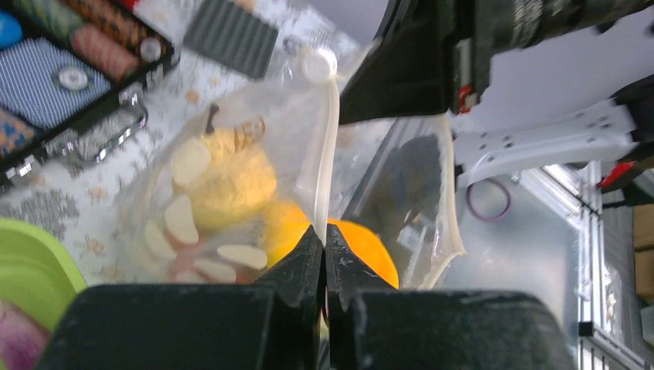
**Is the spot at <69, 337> more remote from the camera than the spot at <571, 149>? Yes or no?**
No.

**Is the spot at <126, 204> more remote from the camera than the spot at <296, 115>? Yes or no?**
Yes.

**Is the spot at <265, 28> more remote from the camera than the spot at <66, 301>? Yes or no?**
Yes.

**Say the depth of the spot at <372, 165>. No need to be exact. Reply in plain English.**
That's 568 millimetres.

